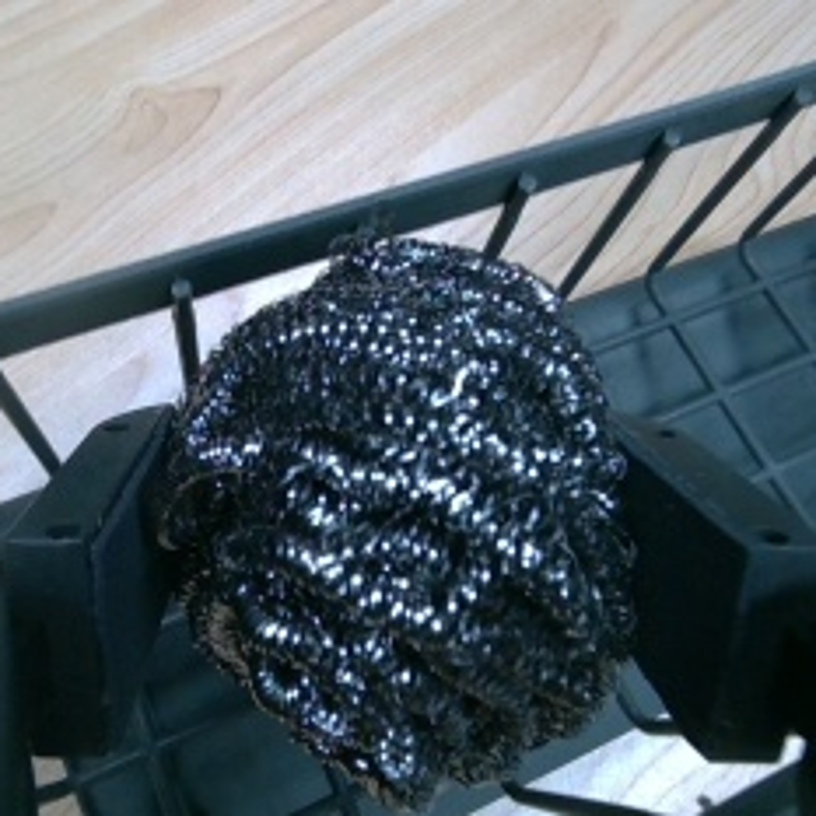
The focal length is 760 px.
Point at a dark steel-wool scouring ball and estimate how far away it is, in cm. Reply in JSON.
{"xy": [393, 527], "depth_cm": 7.2}
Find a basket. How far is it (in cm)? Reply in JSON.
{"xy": [786, 334], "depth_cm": 18.5}
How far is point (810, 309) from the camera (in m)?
0.187
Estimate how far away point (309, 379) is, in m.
0.076
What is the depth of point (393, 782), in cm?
7.4
